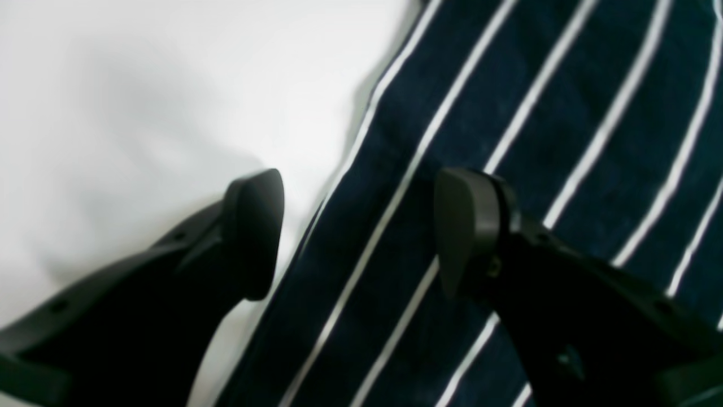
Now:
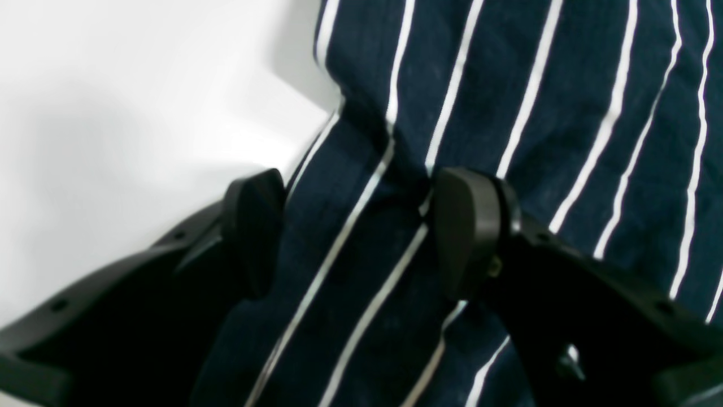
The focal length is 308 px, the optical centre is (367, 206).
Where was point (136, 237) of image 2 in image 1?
hidden
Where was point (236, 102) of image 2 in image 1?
[327, 123]
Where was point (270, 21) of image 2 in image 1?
[367, 53]
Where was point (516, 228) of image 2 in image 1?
on the gripper
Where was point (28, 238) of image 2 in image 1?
[147, 213]
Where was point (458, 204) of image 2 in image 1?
on the gripper
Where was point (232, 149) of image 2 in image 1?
[317, 164]
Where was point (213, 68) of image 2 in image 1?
[312, 90]
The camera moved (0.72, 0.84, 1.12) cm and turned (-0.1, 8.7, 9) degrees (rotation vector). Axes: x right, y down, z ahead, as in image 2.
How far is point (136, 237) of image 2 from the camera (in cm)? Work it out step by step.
In image 1: hidden, so can't triangulate
Estimated depth ≈ 11.3 cm
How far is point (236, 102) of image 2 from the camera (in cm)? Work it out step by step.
In image 1: (327, 123)
Lens distortion: small
Without the rotation = (327, 123) rotated by (0.1, -8.7, -9) degrees = (265, 131)
Parallax in x = 265 - 236 = 29 px
Pixels from centre = 265 - 367 = -102 px
Depth = (focal length × move right - pixels from centre × move ahead) / parallax = (308 × 0.72 - (-102) × 1.12) / 29 = (221.76 - (-114.24)) / 29 = 336 / 29 = 11.6 cm
